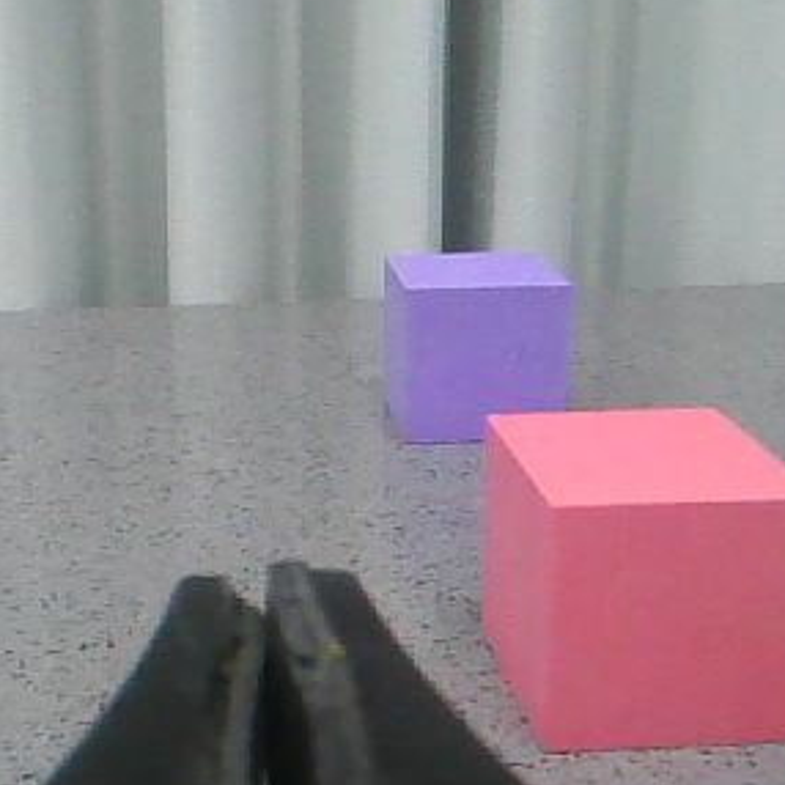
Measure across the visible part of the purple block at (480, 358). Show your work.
Actual size: about 7.4 cm
Edge pixels: (480, 253), (480, 440)
Apparent size = 440 - 253 = 187 px
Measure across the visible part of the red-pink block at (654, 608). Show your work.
Actual size: about 8.3 cm
Edge pixels: (654, 410), (654, 747)
Apparent size = 747 - 410 = 337 px
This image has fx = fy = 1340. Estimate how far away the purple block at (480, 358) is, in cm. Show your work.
Distance = focal length * actual size / apparent size = 1340 * 7.4 / 187 = 53.0 cm
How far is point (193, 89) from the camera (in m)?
0.694
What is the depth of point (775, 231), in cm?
73.9
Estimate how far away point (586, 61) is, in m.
0.719
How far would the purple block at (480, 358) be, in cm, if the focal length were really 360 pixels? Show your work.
Distance = focal length * actual size / apparent size = 360 * 7.4 / 187 = 14.2 cm
